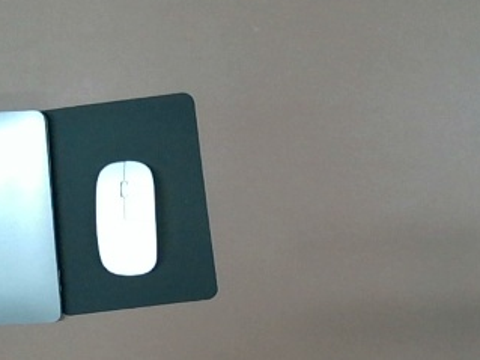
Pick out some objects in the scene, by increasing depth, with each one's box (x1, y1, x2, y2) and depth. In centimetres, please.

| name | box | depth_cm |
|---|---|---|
| white computer mouse | [96, 160, 158, 276] | 57.8 |
| black mouse pad | [44, 93, 217, 315] | 58.1 |

